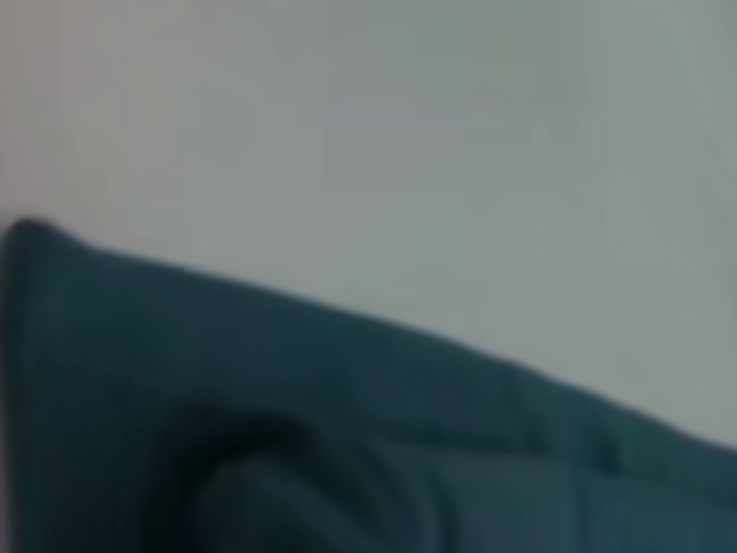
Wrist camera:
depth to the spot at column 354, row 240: 30.1 centimeters.
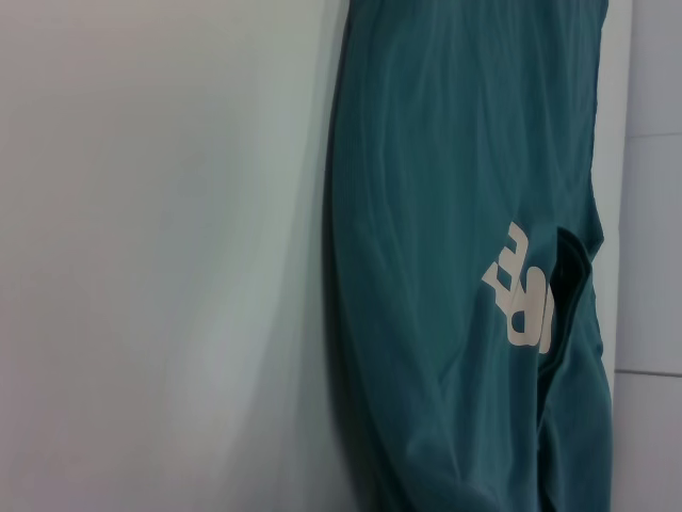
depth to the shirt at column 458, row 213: 27.4 centimeters.
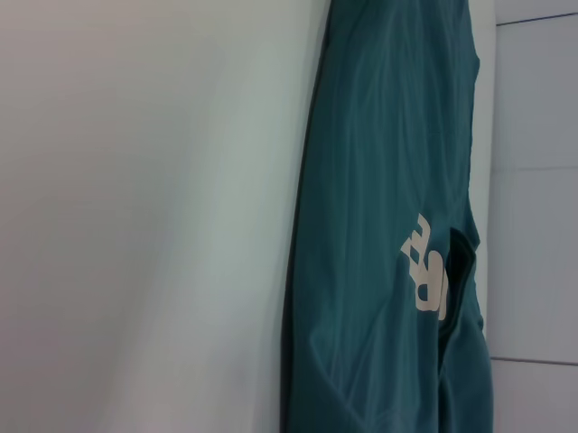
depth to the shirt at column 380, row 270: 28.9 centimeters.
